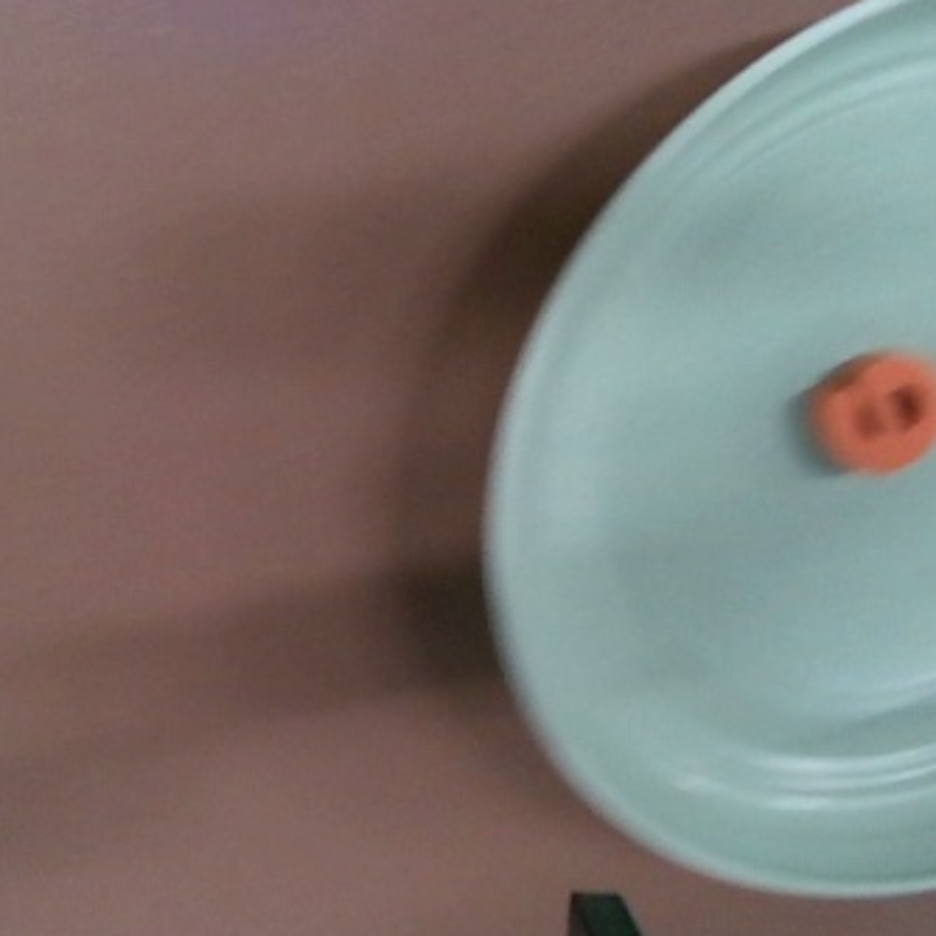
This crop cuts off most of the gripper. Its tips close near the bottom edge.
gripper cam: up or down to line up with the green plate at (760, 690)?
Shift up, then it points at the green plate.
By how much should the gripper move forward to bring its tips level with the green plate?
About 3.6 inches.
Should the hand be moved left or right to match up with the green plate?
Right, judging by the image.
